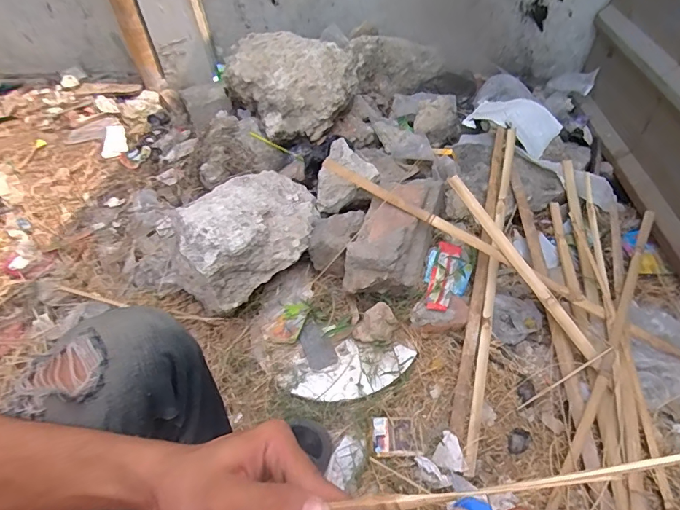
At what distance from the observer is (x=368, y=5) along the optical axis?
4.459 feet

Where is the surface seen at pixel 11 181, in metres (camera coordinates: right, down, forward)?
(-0.900, -0.202, 1.265)

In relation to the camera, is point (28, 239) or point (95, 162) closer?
point (28, 239)

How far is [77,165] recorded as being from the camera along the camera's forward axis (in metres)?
1.32

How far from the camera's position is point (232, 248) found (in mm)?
846

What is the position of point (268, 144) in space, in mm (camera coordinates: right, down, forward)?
(-193, -306, 1198)

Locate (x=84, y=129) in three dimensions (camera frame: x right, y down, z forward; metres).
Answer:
(-0.785, -0.390, 1.398)

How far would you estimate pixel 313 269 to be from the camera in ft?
3.31

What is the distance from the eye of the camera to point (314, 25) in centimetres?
142.5

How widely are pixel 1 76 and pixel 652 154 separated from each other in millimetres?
2048

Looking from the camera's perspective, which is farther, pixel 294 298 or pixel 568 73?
pixel 568 73

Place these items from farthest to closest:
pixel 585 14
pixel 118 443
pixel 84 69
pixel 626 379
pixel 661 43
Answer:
pixel 84 69 > pixel 585 14 > pixel 661 43 > pixel 626 379 > pixel 118 443

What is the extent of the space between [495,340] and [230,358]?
1.837 ft

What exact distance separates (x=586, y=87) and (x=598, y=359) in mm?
977

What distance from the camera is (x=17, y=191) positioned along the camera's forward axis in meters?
1.23

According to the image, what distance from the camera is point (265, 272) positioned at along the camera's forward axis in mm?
920

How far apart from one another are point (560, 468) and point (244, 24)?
4.982ft

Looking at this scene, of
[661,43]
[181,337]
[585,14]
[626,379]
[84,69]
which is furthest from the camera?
[84,69]

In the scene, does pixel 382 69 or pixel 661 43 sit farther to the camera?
pixel 382 69

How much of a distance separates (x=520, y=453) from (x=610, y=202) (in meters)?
0.68

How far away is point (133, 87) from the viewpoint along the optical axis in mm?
1504

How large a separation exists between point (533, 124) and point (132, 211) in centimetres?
118.6

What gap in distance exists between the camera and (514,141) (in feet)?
3.81
